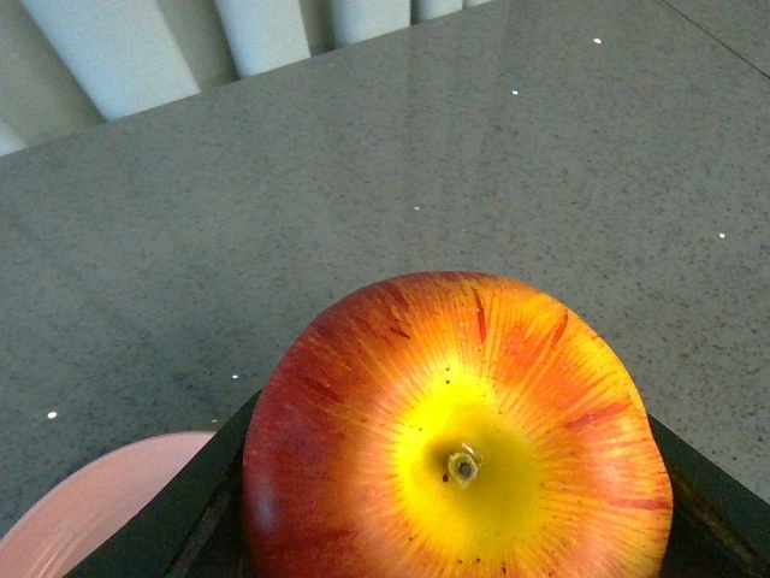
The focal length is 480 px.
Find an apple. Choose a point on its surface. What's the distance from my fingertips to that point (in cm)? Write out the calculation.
Where the fingertips would meet: pixel (426, 397), depth ≈ 10.2 cm
Apple: pixel (458, 434), depth ≈ 7.0 cm
Ahead = object depth - fingertip depth = 7.0 - 10.2 = -3.2 cm
Right of the fingertips ≈ 0.2 cm
Down from the fingertips ≈ -0.1 cm
Total distance = √(ahead² + right² + down²) = √((-3.2)² + 0.2² + (-0.1)²) = 3.2 cm
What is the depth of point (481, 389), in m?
0.071
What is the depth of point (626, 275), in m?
0.331
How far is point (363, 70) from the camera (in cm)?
44.9
